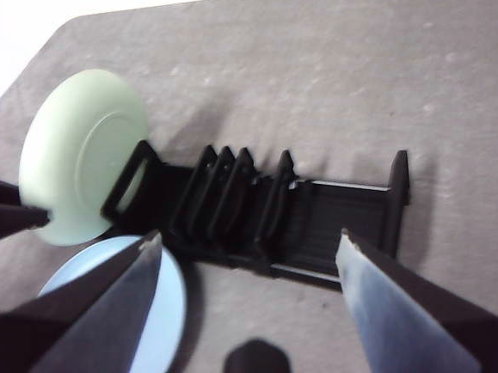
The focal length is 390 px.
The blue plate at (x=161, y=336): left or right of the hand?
left
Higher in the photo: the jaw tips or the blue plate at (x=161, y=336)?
the jaw tips
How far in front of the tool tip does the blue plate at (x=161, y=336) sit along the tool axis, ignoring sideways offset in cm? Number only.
19.5
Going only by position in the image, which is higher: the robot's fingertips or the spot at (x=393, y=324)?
the robot's fingertips
